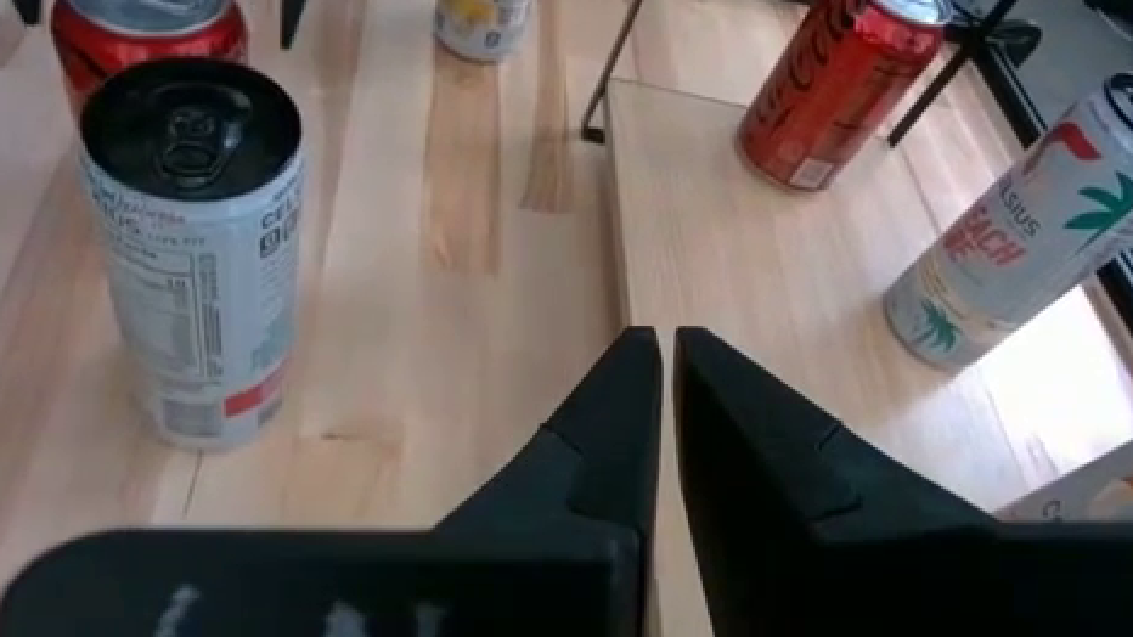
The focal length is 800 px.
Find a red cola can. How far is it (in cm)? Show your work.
Position in the image: (866, 42)
Edge pixels: (794, 37), (892, 110)
Size in pixels = sqrt((892 - 794)**2 + (110 - 37)**2) = 122 px
Actual size ~ 6.2 cm
Depth = focal length * actual size / size in pixels = 800 * 6.2 / 122 = 40.7 cm
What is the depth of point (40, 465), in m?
0.288
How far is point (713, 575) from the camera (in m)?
0.085
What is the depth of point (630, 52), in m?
0.568
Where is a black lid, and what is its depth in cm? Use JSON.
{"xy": [190, 125], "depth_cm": 21.5}
